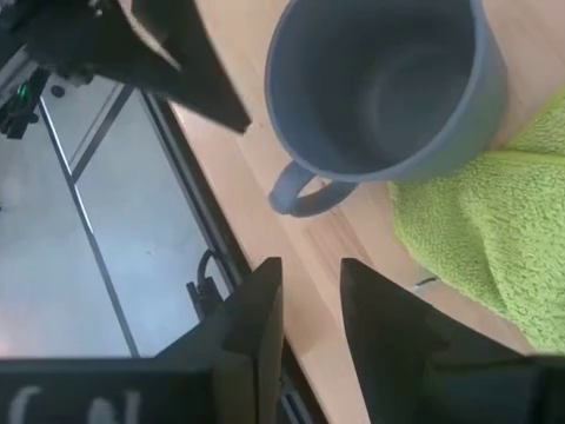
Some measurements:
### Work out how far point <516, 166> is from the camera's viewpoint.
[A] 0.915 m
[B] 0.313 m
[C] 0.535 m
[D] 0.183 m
D

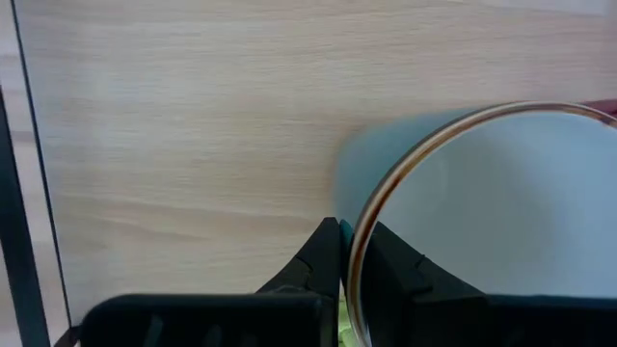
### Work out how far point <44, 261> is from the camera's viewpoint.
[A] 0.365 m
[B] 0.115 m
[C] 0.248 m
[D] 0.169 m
D

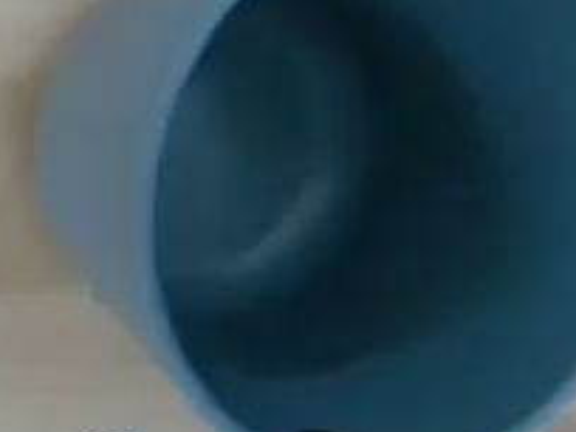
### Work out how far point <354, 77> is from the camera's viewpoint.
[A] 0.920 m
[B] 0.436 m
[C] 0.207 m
C

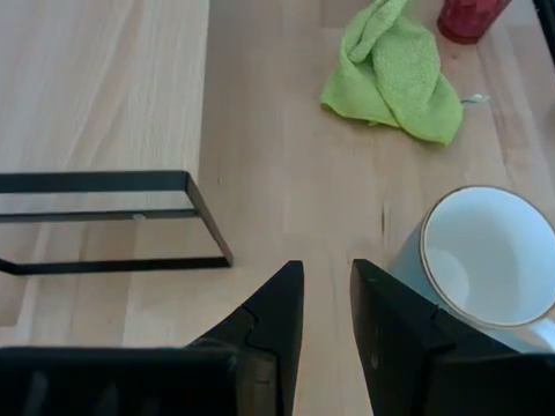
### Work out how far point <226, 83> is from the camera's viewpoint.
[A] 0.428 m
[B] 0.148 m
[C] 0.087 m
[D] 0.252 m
A

